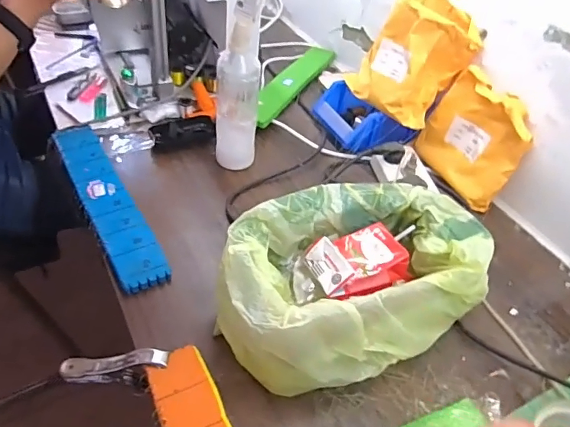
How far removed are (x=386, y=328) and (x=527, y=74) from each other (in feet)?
1.432

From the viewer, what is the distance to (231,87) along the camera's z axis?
0.665m

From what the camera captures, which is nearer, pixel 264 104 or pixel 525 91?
pixel 525 91

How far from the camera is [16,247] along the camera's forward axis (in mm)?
850

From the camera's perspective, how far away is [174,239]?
619 mm

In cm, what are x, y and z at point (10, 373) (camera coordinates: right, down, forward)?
(-88.6, 51.8, 149.4)

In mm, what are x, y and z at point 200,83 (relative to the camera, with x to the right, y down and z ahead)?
(-154, -237, 848)

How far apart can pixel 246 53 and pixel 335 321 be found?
391 mm

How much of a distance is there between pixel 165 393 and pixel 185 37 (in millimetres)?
640

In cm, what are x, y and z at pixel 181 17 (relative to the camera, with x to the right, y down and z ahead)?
(-18.7, -35.4, 84.3)

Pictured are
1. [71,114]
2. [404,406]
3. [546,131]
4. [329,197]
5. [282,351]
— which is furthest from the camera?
[71,114]

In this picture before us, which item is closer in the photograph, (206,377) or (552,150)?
(206,377)

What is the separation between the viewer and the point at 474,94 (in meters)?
0.705

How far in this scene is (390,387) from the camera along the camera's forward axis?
19.89 inches

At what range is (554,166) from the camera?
66.1cm

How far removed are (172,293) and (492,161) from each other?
50.5cm

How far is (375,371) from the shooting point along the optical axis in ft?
1.585

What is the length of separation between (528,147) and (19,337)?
1527 millimetres

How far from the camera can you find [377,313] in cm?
46.5

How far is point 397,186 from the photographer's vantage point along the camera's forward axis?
575 millimetres

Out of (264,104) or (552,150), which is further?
(264,104)

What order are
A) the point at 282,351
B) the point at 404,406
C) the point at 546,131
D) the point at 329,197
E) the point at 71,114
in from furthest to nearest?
the point at 71,114 > the point at 546,131 > the point at 329,197 > the point at 404,406 > the point at 282,351

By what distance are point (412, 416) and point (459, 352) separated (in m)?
0.110
